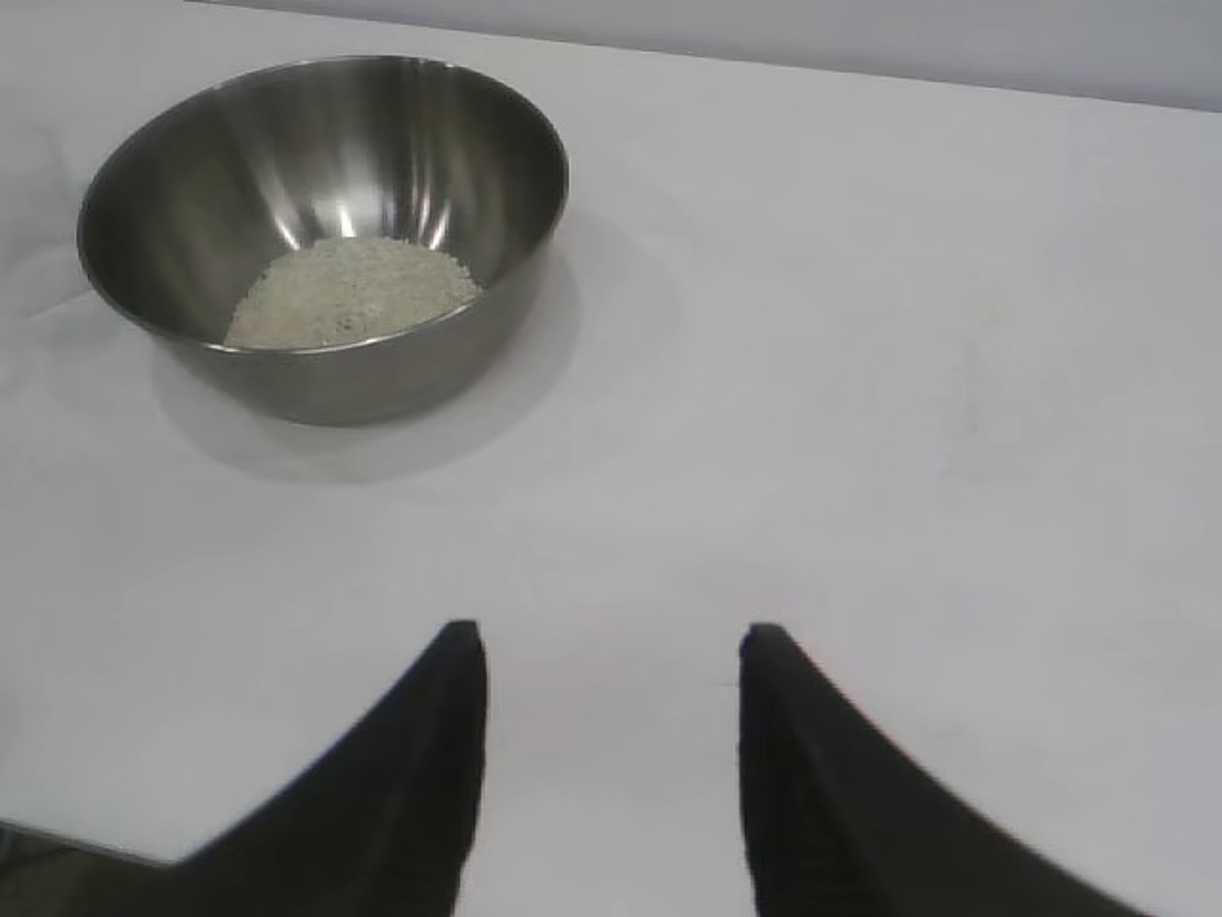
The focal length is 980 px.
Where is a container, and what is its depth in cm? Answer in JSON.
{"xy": [327, 230], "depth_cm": 47.3}
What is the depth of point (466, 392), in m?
0.42
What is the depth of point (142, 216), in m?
0.41
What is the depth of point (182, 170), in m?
0.43
